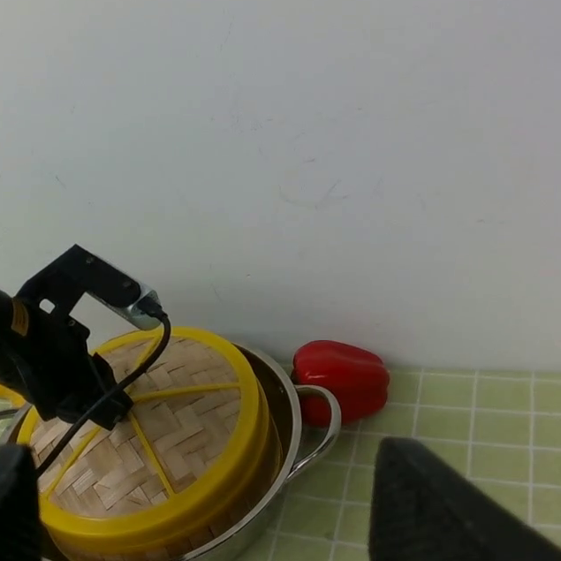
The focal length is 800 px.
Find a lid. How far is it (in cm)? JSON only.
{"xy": [136, 476], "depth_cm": 64.7}
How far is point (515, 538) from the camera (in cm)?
8.6
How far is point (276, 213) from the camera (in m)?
0.720
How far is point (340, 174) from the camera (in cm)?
67.1
